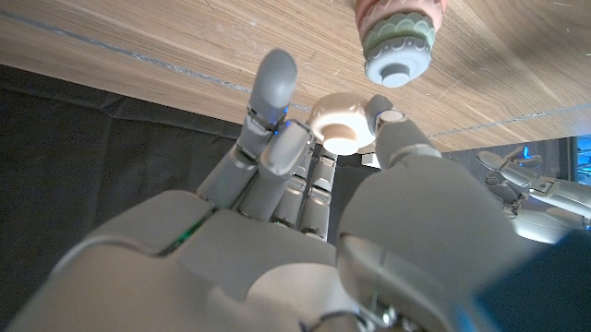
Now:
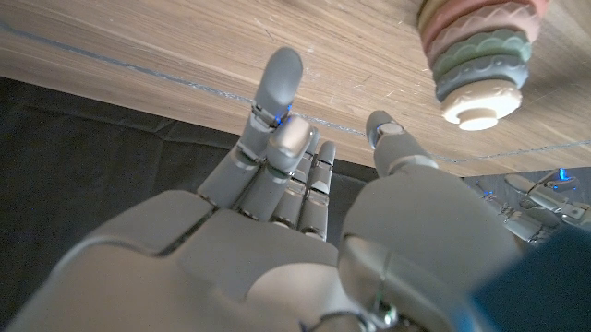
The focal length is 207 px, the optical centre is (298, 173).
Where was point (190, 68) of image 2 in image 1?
[130, 37]
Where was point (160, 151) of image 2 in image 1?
[108, 130]
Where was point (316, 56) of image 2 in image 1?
[260, 30]
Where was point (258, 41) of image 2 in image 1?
[199, 10]
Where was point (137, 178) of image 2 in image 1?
[82, 159]
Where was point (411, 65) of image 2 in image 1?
[349, 44]
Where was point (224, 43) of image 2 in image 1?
[163, 10]
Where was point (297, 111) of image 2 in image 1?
[254, 88]
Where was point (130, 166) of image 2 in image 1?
[73, 146]
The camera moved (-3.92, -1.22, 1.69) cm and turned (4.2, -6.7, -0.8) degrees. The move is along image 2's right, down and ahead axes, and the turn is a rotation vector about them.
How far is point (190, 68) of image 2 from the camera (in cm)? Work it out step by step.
In image 1: (130, 37)
Lens distortion: small, but non-square pixels can throw off triangulation
Depth by eye ≈ 35.8 cm
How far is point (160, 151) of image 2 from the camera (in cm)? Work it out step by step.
In image 1: (108, 130)
Lens distortion: small
With the camera's turn undone = (108, 130) rotated by (-4.2, 6.7, 0.8) degrees = (151, 147)
Shift in x = 151 − 160 = -9 px, too small to triangulate
Depth by eye ≈ 59.2 cm
